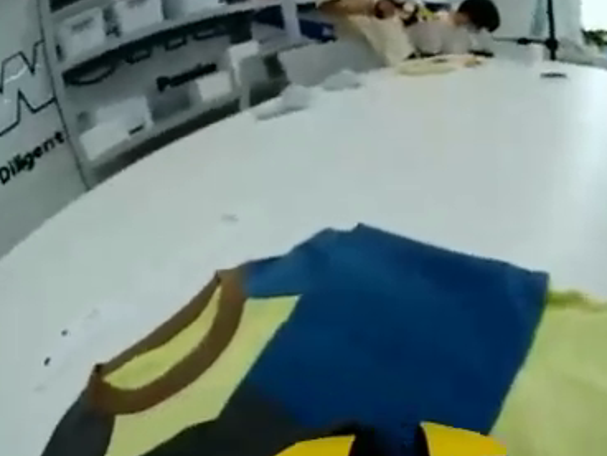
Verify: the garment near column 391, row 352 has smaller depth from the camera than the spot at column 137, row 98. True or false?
True.
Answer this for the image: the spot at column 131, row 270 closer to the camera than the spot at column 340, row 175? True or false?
True.
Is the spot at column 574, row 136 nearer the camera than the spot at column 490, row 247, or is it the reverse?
spot at column 490, row 247
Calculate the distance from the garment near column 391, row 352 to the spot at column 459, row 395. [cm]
4.1
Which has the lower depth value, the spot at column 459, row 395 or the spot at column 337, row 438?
spot at column 337, row 438
